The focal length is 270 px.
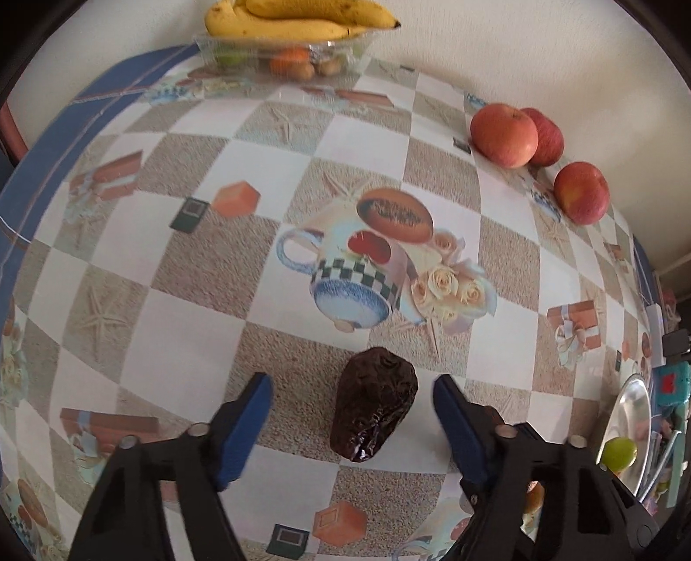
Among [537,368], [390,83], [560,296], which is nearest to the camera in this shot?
[537,368]

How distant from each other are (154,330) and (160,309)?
0.012m

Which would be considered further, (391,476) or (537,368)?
(537,368)

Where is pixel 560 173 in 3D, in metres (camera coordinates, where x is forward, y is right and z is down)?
(0.217, 0.244, -0.130)

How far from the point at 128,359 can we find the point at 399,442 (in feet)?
0.508

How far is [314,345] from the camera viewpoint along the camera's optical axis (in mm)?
131

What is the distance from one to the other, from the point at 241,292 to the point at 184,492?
0.104 m

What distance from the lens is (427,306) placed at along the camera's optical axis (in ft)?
0.490

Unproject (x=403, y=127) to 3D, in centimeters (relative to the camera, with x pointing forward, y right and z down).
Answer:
(20.4, 5.0, -13.5)

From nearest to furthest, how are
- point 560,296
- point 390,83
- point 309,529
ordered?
point 309,529 < point 560,296 < point 390,83

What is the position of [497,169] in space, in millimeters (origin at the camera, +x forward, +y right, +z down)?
(215, 146, -111)

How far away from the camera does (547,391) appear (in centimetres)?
14.6

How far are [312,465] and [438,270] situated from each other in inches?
5.17

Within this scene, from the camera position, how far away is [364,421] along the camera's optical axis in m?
0.100

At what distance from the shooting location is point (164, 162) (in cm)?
15.1

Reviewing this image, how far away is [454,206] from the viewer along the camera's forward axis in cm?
17.7

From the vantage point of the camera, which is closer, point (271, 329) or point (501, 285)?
point (271, 329)

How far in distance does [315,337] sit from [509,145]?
0.231m

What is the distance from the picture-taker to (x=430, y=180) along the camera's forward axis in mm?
182

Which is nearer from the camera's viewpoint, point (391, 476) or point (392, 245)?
point (391, 476)

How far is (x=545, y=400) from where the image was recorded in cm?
14.3

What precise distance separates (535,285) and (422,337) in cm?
11.2

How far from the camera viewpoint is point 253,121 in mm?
176
